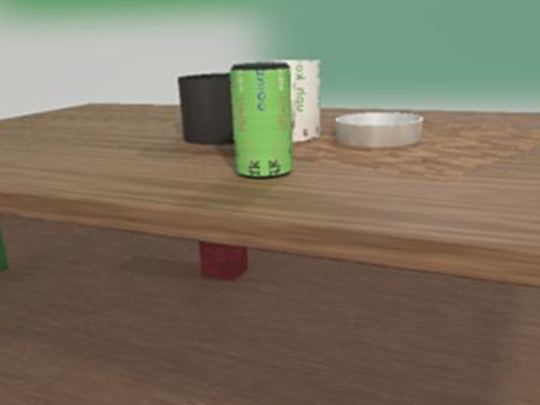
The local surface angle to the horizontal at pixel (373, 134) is 87°.
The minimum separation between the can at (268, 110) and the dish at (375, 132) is 6.0 in.
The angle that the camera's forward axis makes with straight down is 73°.
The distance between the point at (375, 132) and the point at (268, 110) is 8.6 in.
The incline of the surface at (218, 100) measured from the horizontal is 89°.
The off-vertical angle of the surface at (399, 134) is 3°.
